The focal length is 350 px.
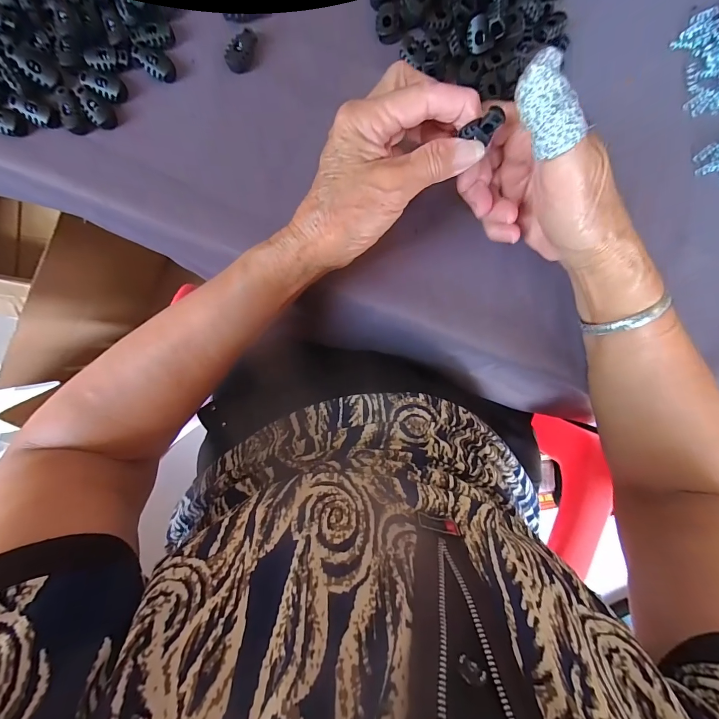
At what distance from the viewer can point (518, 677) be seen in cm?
14.7

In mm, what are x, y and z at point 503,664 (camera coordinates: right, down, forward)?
(61, 128, 149)

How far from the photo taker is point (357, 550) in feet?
0.576

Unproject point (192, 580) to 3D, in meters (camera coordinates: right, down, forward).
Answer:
(-0.079, 0.104, 0.167)

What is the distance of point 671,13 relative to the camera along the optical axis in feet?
0.936

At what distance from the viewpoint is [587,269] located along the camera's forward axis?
22.9cm

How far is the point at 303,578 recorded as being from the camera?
0.158 m

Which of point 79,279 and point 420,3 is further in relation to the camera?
point 79,279

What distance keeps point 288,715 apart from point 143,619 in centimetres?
7.1

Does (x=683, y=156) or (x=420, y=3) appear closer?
(x=420, y=3)

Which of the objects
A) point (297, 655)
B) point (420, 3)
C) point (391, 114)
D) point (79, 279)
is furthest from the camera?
point (79, 279)

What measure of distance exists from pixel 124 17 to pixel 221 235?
0.154 m

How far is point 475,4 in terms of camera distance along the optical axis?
0.251m

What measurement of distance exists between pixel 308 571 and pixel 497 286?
245 millimetres

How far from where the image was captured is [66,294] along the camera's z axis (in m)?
0.537

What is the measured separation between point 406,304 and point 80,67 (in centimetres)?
28.6

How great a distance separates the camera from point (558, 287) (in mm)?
288

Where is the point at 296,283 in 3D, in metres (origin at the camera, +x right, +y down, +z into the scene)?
(-0.040, -0.048, 0.226)

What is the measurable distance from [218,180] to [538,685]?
344 mm

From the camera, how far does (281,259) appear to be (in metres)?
0.215

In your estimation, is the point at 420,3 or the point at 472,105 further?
the point at 420,3

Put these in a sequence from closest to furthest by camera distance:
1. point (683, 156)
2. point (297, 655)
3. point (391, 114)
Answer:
point (297, 655), point (391, 114), point (683, 156)

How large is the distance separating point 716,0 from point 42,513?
23.03 inches
